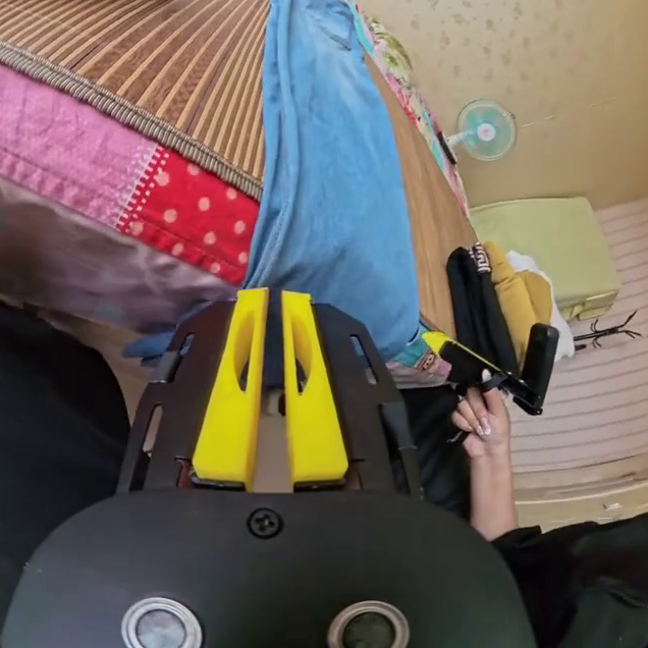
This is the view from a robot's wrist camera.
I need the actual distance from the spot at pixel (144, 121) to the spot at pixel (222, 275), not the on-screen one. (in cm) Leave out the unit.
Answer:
10.6
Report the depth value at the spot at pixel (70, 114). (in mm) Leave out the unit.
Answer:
80
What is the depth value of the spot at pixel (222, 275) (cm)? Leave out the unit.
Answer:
17.8
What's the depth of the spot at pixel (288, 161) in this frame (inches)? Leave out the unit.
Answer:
7.1
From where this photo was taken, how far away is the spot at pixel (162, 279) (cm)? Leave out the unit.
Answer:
17.6
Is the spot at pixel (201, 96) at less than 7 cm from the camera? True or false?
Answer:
False
